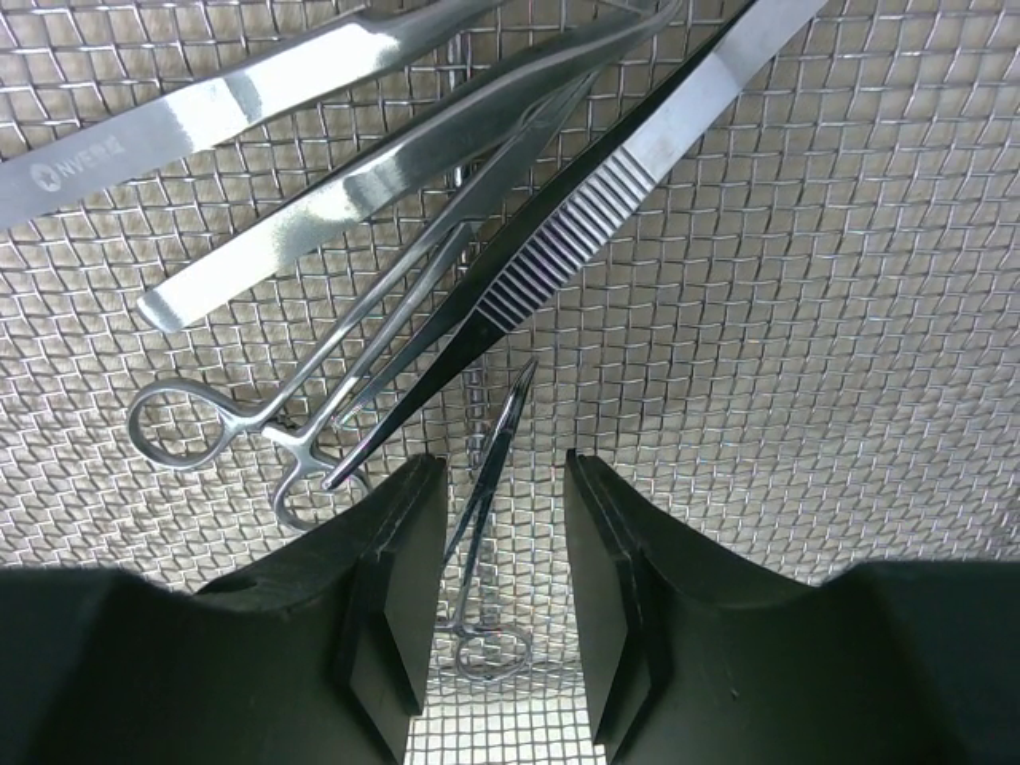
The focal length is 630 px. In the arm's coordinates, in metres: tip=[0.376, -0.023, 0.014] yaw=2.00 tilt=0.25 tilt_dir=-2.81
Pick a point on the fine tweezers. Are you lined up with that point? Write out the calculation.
Fine tweezers: pixel (568, 222)
Where the gripper would land: (494, 459)
Error right in the image ≈ 0.014 m
Error up in the image ≈ 0.059 m
Image right, in the arm's axes = (cos(yaw), sin(yaw)) = (cos(2.00), sin(2.00)) = (-0.416, 0.909)
Image up, in the arm's axes = (-sin(yaw), cos(yaw)) = (-0.909, -0.416)
Move = error right · image right + error up · image up = 0.014 · (-0.416, 0.909) + 0.059 · (-0.909, -0.416) = (-0.059, -0.012) m
New position = tip + move = (0.376, -0.023) + (-0.059, -0.012) = (0.317, -0.035) m
Length of the move = √((-0.059)² + (-0.012)²) = 0.060 m
Lined up (within 0.02 m)? 0.060 ≥ 0.02, so no
